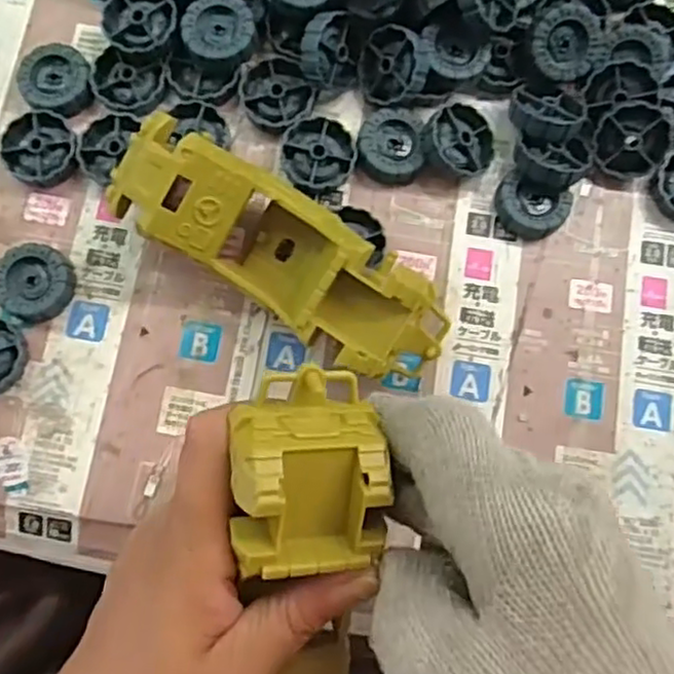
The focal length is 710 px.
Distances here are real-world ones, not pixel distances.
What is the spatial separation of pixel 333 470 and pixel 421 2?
25.2cm

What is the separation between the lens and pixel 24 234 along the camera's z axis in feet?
1.227

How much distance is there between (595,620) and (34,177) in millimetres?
333

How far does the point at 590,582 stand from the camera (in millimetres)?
201

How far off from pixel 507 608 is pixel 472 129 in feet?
0.827

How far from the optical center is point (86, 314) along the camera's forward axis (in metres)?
0.366

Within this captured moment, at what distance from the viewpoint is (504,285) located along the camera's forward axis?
37.1 cm

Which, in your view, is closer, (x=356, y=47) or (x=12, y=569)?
(x=356, y=47)

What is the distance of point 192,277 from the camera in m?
0.369

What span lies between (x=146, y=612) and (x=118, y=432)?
0.130m

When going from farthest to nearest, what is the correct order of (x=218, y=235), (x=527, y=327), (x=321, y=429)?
(x=527, y=327) → (x=218, y=235) → (x=321, y=429)

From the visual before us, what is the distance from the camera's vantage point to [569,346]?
369 millimetres

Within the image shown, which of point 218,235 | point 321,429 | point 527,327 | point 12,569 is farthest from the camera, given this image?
point 12,569

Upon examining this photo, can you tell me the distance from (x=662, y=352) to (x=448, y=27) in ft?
0.675

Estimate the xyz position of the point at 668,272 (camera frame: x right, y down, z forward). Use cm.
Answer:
(17.9, -3.5, 37.7)

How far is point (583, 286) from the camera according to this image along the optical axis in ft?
1.227

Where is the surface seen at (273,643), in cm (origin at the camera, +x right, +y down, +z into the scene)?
(-2.2, 10.5, 24.6)

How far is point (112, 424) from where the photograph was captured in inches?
14.07

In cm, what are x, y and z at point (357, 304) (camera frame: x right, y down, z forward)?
(0.9, -1.5, 31.2)

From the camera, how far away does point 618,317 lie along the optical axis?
0.372 m

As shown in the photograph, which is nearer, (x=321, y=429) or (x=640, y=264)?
(x=321, y=429)
